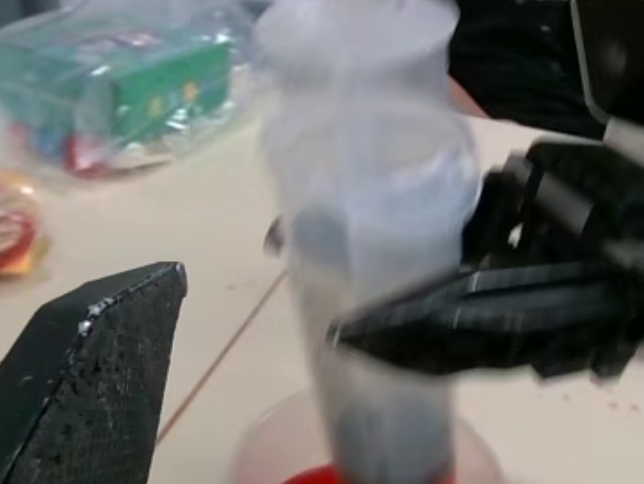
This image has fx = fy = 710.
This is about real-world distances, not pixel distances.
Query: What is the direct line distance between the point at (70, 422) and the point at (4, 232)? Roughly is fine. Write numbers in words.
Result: forty-three centimetres
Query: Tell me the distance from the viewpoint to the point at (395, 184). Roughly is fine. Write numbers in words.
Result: fourteen centimetres
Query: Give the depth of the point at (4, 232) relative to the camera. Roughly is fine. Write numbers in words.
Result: forty-six centimetres
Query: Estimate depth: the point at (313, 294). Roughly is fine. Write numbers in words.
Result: fifteen centimetres
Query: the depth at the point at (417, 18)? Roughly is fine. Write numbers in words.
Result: fourteen centimetres
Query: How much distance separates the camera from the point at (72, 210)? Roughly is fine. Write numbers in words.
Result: fifty-three centimetres
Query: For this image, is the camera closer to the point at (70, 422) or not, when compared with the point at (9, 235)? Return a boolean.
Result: true
